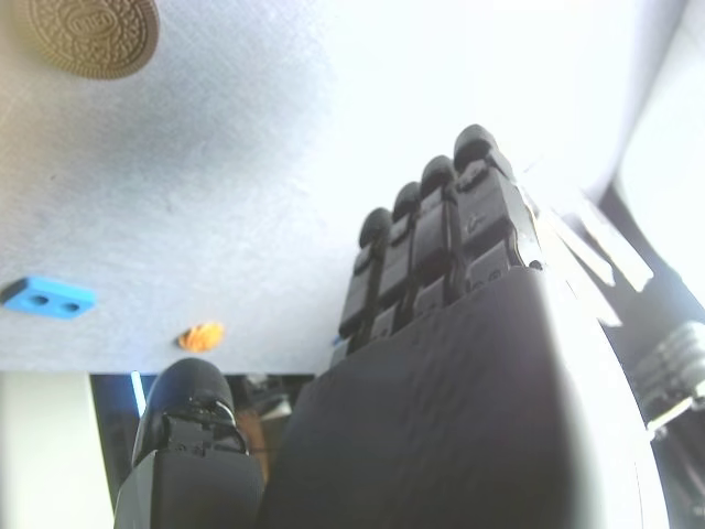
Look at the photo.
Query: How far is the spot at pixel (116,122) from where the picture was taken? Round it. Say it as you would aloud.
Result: seventeen centimetres
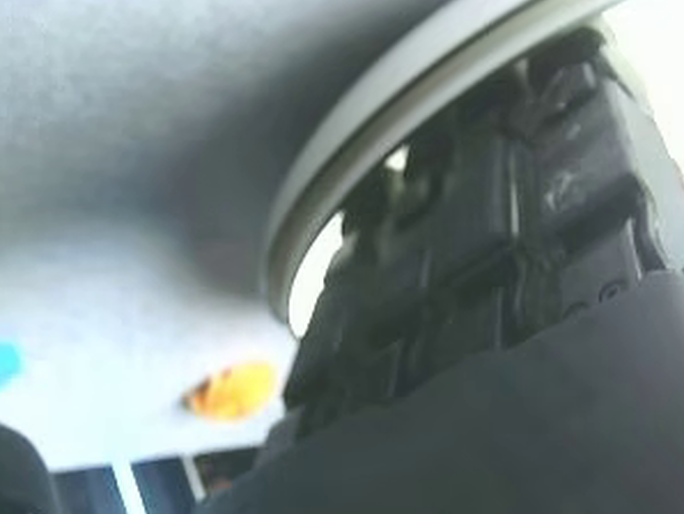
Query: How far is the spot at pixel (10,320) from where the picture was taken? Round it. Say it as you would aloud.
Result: twenty-three centimetres
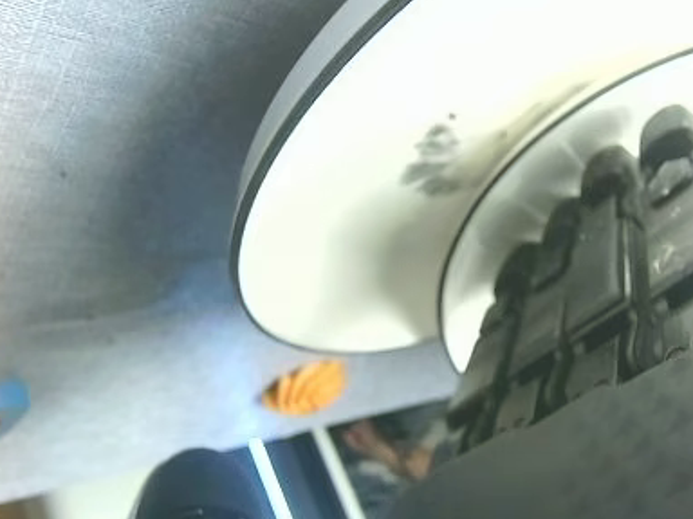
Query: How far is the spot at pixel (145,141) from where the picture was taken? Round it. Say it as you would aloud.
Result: fourteen centimetres
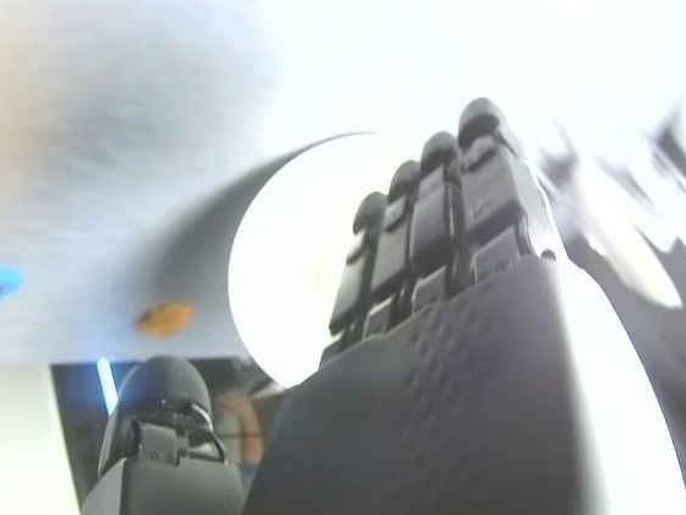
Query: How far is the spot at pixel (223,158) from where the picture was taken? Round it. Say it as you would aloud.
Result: twenty-three centimetres
